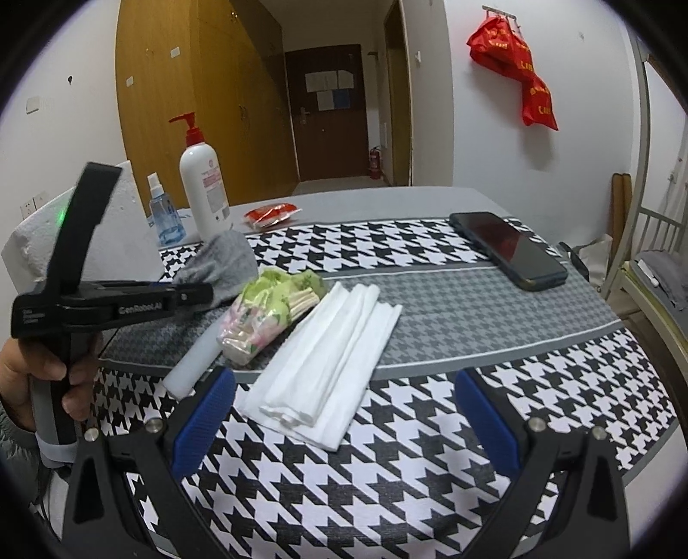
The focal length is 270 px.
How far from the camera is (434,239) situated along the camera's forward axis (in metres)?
0.29

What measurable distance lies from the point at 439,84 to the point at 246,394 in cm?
149.8

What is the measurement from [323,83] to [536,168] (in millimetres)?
3051

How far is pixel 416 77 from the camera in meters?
1.28

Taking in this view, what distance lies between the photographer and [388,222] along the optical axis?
337 millimetres

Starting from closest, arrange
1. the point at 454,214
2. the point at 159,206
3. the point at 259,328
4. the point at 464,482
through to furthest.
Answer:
the point at 464,482 → the point at 259,328 → the point at 454,214 → the point at 159,206

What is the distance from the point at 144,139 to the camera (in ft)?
3.29

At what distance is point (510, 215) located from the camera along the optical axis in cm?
34.6

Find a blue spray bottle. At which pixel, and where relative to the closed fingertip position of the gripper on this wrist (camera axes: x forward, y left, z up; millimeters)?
(163, 215), offset (223, 304, 166)

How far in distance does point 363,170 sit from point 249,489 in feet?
12.89

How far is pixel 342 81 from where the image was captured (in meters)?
2.71

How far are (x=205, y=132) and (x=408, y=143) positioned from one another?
1.96m

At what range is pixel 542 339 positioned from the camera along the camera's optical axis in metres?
0.16

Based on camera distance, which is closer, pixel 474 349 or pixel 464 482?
pixel 464 482

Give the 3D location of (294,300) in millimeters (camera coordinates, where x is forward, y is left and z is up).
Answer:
(187, 36, -6)

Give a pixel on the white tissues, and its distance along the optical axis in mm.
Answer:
[331, 357], 157 mm

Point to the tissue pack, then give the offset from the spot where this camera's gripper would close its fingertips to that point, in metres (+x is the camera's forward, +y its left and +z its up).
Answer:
(267, 310), offset (0.041, 0.053, 0.025)

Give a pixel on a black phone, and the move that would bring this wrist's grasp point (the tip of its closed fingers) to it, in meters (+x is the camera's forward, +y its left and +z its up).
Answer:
[512, 250], offset (0.111, -0.179, 0.082)

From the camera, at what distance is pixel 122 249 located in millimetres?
212

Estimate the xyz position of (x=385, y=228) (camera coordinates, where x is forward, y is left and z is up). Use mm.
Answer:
(322, -51, 80)

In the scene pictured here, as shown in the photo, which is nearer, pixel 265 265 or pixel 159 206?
pixel 265 265
